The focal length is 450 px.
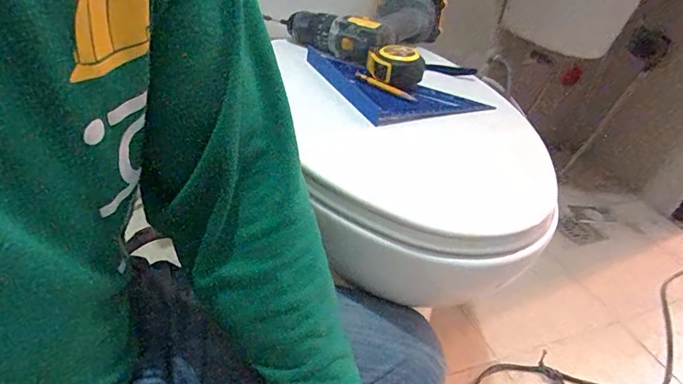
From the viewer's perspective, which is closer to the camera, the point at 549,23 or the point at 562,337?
the point at 562,337

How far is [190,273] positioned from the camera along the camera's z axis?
1.024 ft

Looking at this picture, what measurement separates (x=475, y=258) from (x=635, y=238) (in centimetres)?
89.2

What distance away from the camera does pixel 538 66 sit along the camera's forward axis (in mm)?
1108

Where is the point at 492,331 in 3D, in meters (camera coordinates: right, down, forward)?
(0.267, 0.246, 0.795)

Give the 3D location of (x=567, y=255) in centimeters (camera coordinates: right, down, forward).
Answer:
(52.4, 14.8, 104.4)

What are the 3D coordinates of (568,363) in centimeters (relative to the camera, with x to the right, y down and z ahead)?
(38.4, 29.1, 75.9)

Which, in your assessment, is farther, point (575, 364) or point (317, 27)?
point (575, 364)

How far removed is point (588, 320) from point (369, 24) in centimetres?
67.1

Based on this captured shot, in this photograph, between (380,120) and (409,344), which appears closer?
(409,344)

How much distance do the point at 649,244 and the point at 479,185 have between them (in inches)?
28.61

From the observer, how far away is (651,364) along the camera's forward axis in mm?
776

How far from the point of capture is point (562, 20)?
1.017 metres

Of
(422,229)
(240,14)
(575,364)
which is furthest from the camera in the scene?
(575,364)

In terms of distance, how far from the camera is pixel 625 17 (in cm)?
91.9

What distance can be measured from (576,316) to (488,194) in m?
0.455

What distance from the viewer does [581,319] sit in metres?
0.837

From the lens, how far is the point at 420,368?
0.432 metres

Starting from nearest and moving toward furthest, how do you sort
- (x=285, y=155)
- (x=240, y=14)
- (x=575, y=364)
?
(x=240, y=14) → (x=285, y=155) → (x=575, y=364)

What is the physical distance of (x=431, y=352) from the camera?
444 millimetres

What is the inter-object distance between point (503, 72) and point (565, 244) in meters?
0.446

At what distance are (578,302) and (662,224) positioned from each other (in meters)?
0.408

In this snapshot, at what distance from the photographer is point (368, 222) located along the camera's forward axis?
39.9cm
